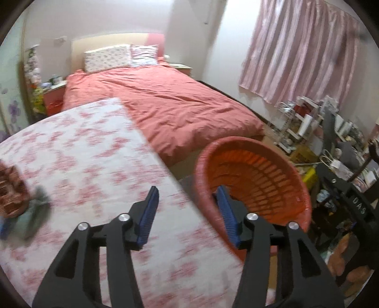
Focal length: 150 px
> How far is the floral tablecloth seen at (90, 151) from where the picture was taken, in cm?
21.2 cm
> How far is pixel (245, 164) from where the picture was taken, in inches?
14.8 in
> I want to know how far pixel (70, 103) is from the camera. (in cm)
79.9 cm
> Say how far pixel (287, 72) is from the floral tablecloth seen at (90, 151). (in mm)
2378 mm
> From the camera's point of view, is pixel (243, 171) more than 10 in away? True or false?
true
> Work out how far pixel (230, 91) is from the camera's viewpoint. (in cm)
251.8 cm
